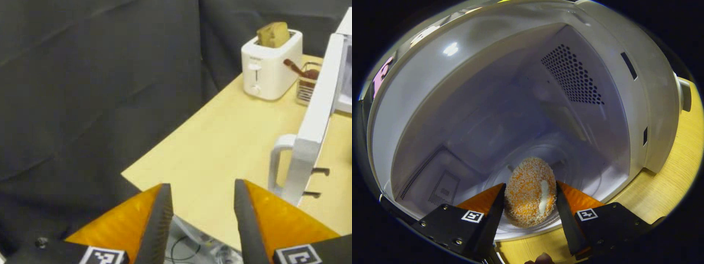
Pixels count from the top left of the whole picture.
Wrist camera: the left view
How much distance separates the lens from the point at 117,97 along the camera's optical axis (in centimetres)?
90.8

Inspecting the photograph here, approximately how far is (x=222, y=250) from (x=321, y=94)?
1.109 m

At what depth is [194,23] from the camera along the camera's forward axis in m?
0.972

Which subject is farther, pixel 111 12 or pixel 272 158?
pixel 111 12

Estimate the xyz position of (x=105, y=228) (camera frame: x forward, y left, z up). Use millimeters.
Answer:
(106, 34, -54)

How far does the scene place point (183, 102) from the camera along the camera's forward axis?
1150 millimetres

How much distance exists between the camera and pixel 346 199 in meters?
0.408

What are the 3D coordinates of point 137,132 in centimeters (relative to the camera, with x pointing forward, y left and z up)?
(104.7, 16.6, -0.7)

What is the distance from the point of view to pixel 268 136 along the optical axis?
0.600m

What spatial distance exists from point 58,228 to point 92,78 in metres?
0.803

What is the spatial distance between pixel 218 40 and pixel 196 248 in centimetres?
124.1

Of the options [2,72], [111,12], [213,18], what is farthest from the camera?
[213,18]

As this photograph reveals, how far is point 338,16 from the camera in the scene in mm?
686

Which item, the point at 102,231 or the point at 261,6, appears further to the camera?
the point at 261,6

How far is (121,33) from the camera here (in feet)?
2.603

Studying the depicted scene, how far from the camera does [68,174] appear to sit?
907 millimetres

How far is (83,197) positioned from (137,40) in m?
0.787
